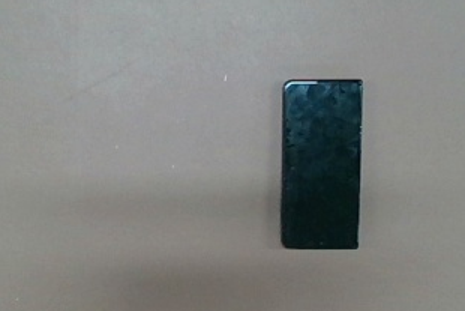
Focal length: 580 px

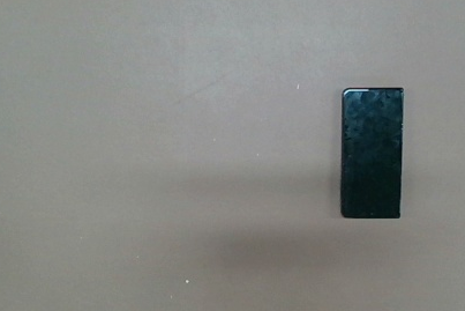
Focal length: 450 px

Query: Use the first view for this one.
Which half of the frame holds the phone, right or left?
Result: right
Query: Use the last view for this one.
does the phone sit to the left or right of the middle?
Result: right
